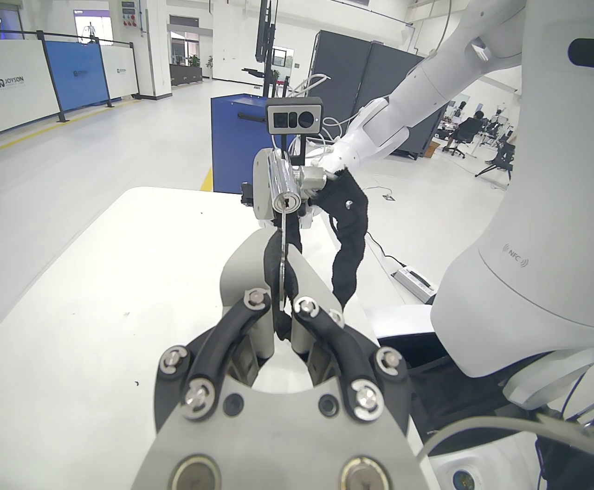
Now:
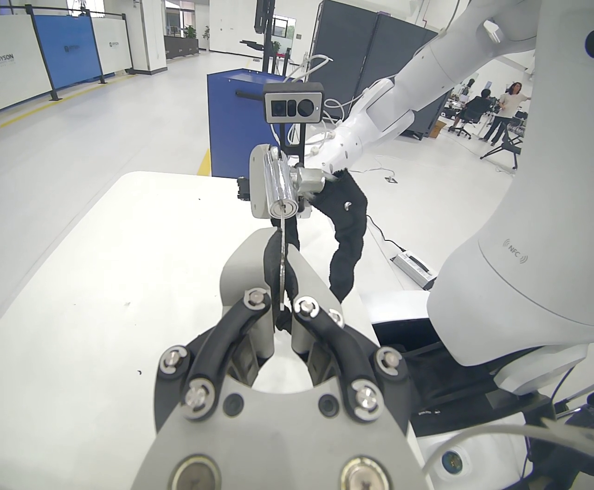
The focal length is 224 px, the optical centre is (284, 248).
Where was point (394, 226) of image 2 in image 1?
[393, 242]
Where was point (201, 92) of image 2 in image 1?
[204, 116]
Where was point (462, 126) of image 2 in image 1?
[456, 146]
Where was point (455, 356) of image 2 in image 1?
[462, 367]
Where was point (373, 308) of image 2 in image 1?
[376, 323]
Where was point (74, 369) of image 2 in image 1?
[70, 379]
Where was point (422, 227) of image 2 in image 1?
[421, 242]
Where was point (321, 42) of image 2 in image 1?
[319, 68]
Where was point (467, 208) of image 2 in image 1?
[465, 224]
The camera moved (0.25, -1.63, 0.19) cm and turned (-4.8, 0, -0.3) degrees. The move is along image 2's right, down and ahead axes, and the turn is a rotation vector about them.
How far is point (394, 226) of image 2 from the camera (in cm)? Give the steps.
Same point in image 1: (393, 242)
Lens distortion: small
Corrected for the turn = (393, 242) rotated by (4.8, 0, 0.3) degrees = (394, 224)
Shift in y = 224 − 226 = -2 px, too small to triangulate
Depth ≈ 186.7 cm
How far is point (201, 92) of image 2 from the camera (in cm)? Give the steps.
Same point in image 1: (204, 116)
Lens distortion: too large to triangulate
Depth ≈ 388.1 cm
